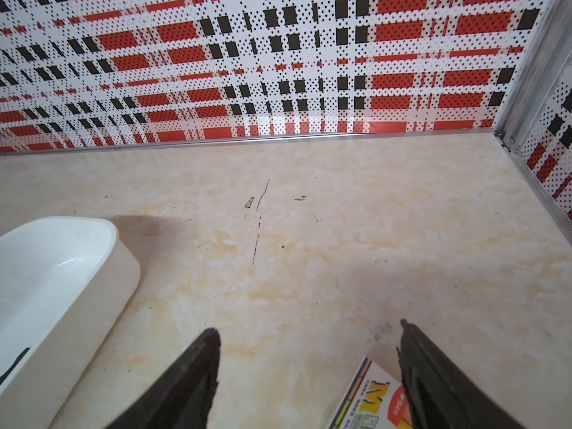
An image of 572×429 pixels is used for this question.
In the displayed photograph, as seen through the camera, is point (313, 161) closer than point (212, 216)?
No

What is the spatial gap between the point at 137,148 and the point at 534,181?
725mm

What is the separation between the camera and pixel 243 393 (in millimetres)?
209

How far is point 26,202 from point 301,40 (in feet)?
1.813

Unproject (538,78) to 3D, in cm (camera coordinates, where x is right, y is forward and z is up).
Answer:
(36.3, 30.8, 18.4)

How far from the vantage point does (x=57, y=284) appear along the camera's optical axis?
0.327m

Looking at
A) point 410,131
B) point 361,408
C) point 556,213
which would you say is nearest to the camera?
point 361,408

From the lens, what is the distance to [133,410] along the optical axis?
0.223 ft

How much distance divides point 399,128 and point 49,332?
0.512 metres

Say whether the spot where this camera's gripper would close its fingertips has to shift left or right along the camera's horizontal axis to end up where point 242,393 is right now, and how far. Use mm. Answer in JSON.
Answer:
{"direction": "left", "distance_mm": 43}

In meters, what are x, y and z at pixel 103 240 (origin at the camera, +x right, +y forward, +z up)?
(-0.212, 0.305, -0.028)

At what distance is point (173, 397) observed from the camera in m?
0.077

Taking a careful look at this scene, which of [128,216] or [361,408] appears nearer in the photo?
[361,408]

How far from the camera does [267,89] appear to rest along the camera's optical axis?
1.503 ft

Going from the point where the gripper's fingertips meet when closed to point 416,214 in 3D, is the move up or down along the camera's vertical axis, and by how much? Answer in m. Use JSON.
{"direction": "up", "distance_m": 0.049}

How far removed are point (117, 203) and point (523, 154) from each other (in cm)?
67.8

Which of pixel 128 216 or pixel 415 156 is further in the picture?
pixel 128 216

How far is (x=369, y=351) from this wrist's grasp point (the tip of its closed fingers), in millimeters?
144

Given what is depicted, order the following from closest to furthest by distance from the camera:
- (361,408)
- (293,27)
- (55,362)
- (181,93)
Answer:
1. (361,408)
2. (55,362)
3. (293,27)
4. (181,93)

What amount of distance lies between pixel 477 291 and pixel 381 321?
0.097 metres

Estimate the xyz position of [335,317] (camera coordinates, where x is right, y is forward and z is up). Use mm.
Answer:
(49, 231, -93)

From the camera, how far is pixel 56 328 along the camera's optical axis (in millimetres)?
212

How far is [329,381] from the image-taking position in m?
0.200

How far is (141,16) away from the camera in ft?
1.346

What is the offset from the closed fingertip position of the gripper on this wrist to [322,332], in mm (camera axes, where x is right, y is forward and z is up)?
(27, 130, -55)

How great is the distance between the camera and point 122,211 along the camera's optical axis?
1.332 feet

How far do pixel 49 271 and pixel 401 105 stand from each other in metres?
0.567
